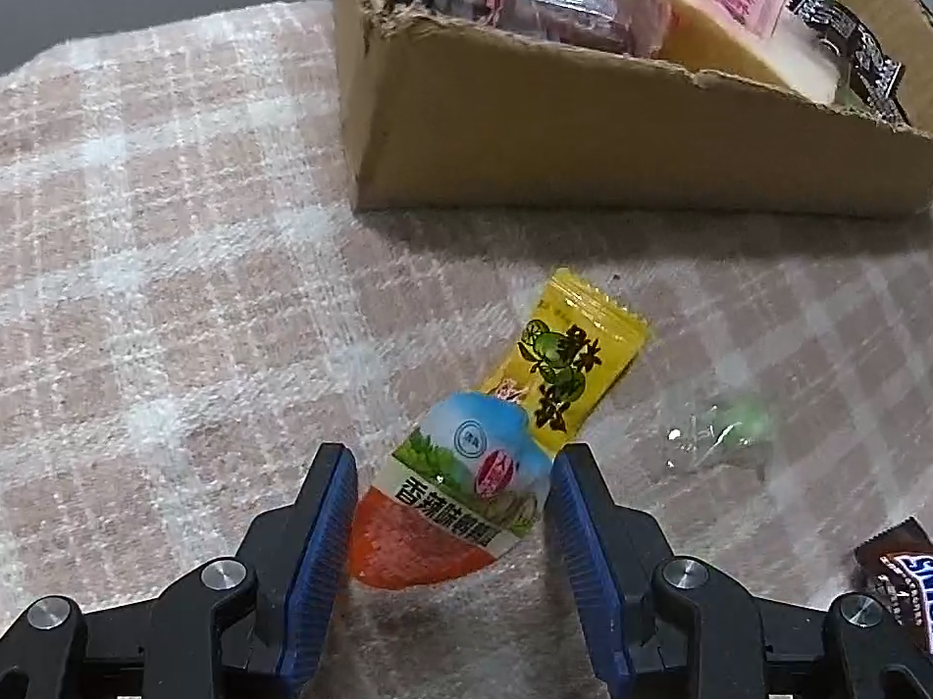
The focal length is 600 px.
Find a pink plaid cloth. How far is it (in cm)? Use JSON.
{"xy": [25, 291], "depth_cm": 11.8}
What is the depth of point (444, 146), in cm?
12.6
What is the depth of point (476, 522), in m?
0.115
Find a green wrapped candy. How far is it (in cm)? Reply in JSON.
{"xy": [726, 426], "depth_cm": 14.4}
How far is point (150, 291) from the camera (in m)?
0.128
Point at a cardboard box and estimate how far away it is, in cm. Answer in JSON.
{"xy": [564, 142], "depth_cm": 12.8}
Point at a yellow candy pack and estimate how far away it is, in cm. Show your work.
Location: (564, 360)
Endpoints: (519, 335), (607, 393)
Span in the image = √((607 − 519)² + (393 − 335)²) = 105 px
Actual span ≈ 2.5 cm
Depth = focal length × actual span ÷ span in the image = 600 × 2.5 ÷ 105 = 14.3 cm
